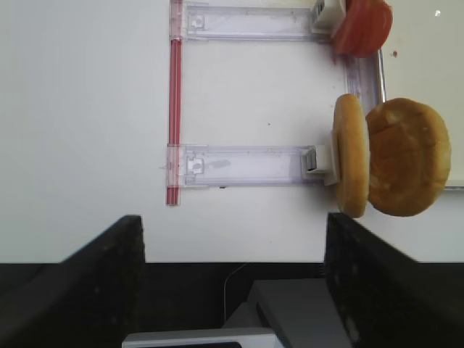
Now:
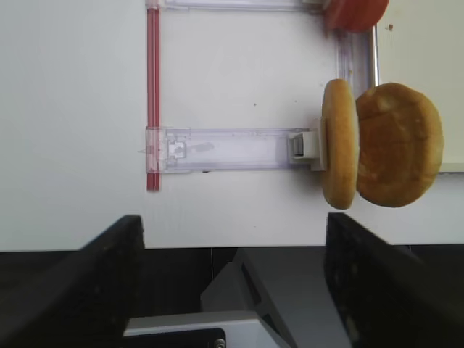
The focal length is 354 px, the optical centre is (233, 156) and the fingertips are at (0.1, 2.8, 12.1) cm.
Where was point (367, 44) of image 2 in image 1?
[374, 68]
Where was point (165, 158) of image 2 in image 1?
[184, 173]
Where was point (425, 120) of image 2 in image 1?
[432, 128]
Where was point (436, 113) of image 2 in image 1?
[442, 121]
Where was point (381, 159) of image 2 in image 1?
[392, 169]
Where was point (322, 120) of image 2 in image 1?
[333, 133]
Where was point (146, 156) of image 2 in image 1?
[166, 172]
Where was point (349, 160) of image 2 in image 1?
[360, 164]
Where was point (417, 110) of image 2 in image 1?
[424, 119]
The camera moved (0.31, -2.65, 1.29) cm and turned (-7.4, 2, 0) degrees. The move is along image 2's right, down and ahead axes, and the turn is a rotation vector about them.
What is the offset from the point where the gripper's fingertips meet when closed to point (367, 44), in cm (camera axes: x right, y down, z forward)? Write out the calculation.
In image 1: (374, 68)
Lens distortion: small
Corrected for the turn = (374, 68) rotated by (7.4, -2, 0) degrees = (365, 19)
Disparity in y = 19 - 44 = -25 px
Pixels from centre = 19 - 156 = -137 px
Depth = (focal length * move down - pixels from centre * move ahead) / disparity = (354 * (-2.65) - (-137) * 1.29) / (-25) = (-938.1 - (-176.73)) / (-25) = -761.37 / (-25) = 30.5 cm
Right of the camera = (x - centre x) * depth / focal length = (367 - 233) * 30.5 / 354 = 11.5 cm
Down from the camera = (y - centre y) * depth / focal length = (44 - 156) * 30.5 / 354 = -9.6 cm
Offset = (right, down, depth) - fingertips = (11.5, -9.6, 30.5) - (0.1, 2.8, 12.1) = (11.4, -12.4, 18.4) cm
Between the fingers? no
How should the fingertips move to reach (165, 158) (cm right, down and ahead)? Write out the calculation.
In image 1: (184, 173)
Lens distortion: small
Corrected for the turn = (184, 173) rotated by (7.4, -2, 0) degrees = (171, 127)
Disparity in y = 127 - 158 = -31 px
Pixels from centre = 127 - 156 = -29 px
Depth = (focal length * move down - pixels from centre * move ahead) / disparity = (354 * (-2.65) - (-29) * 1.29) / (-31) = (-938.1 - (-37.41)) / (-31) = -900.69 / (-31) = 29.1 cm
Right of the camera = (x - centre x) * depth / focal length = (165 - 233) * 29.1 / 354 = -5.6 cm
Down from the camera = (y - centre y) * depth / focal length = (158 - 156) * 29.1 / 354 = 0.2 cm
Offset = (right, down, depth) - fingertips = (-5.6, 0.2, 29.1) - (0.1, 2.8, 12.1) = (-5.7, -2.6, 17.0) cm
Between the fingers? no
